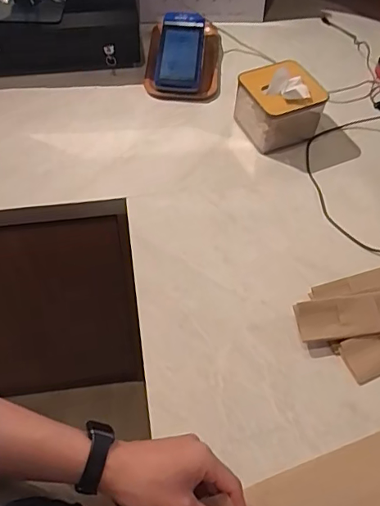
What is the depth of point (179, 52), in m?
0.840
